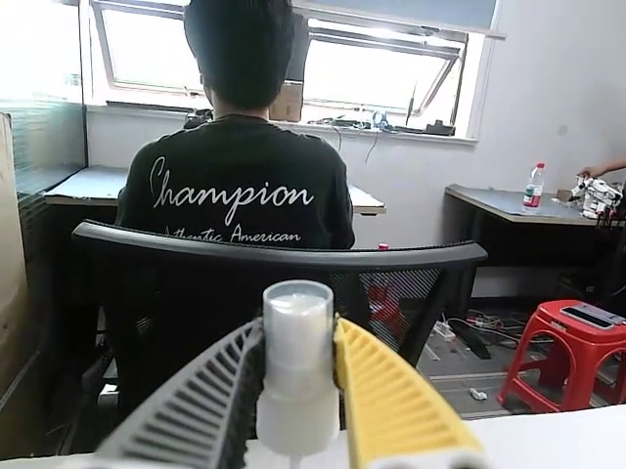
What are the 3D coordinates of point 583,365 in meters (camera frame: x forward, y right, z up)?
(1.253, 0.767, -0.363)

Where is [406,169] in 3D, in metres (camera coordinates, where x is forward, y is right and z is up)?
(2.180, 0.464, 0.336)

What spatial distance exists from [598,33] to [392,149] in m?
1.148

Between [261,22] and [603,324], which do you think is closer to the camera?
[261,22]

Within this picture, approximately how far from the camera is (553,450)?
0.444 m

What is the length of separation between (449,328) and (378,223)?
0.616m

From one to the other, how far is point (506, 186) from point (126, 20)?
1.926 metres

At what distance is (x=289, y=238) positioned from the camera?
2.357ft

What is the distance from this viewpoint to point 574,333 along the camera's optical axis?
1.262 metres

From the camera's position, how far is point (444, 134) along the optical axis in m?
2.196

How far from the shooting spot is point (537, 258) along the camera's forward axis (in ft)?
7.518

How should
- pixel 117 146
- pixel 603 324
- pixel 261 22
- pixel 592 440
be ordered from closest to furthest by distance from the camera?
pixel 592 440, pixel 261 22, pixel 603 324, pixel 117 146

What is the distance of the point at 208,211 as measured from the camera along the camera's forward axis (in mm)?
688

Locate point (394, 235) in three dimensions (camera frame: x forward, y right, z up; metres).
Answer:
(2.268, 0.423, 0.008)

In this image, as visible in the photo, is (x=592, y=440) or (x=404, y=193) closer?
(x=592, y=440)

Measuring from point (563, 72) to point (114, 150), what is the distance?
6.945ft

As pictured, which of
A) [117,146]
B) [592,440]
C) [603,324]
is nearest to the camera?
[592,440]

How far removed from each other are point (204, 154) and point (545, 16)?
2083 mm

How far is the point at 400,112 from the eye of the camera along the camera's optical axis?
2197 millimetres

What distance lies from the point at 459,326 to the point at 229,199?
158.5 cm

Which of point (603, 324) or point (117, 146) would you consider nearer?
point (603, 324)

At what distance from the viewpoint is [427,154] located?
2170 millimetres

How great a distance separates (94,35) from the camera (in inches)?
71.30
